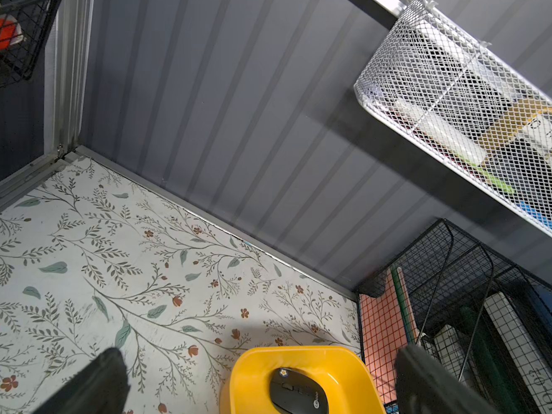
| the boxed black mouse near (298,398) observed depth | 40.8 cm |
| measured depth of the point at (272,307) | 52.5 cm |
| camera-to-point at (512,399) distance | 50.9 cm |
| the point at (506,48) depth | 39.5 cm |
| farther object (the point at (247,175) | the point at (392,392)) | The point at (247,175) |
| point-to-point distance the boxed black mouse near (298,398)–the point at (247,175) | 36.2 cm |
